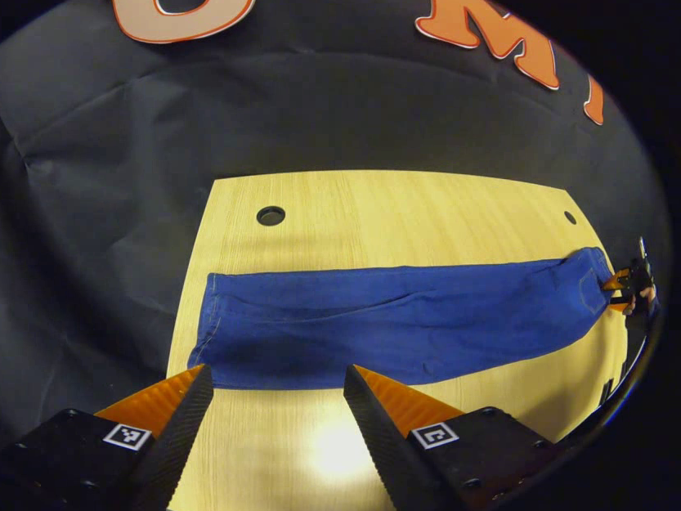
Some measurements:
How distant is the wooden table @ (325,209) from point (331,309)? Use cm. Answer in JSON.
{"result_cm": 22.1}
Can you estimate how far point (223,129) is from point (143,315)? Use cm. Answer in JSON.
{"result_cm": 62.2}
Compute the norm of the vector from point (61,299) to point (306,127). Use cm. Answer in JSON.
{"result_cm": 67.9}
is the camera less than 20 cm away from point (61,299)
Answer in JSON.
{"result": false}
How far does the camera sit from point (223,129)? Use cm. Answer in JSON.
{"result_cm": 38.6}
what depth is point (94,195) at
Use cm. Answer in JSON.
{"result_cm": 33.6}
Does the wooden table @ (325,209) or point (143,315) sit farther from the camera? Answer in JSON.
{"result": "point (143,315)"}
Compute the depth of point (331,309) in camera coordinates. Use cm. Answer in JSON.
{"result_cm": 33.4}
